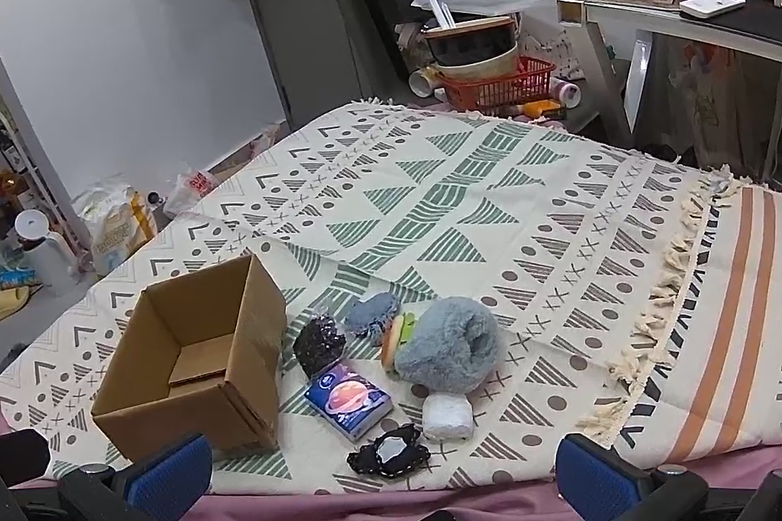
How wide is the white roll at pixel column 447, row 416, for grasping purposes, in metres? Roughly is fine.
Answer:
0.04 metres
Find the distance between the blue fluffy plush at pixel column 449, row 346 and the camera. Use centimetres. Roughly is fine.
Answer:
44 centimetres
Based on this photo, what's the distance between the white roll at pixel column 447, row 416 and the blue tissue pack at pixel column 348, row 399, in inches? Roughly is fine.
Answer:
4 inches
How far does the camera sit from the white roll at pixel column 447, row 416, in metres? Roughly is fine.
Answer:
0.45 metres
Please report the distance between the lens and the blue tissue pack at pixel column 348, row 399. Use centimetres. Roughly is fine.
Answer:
48 centimetres
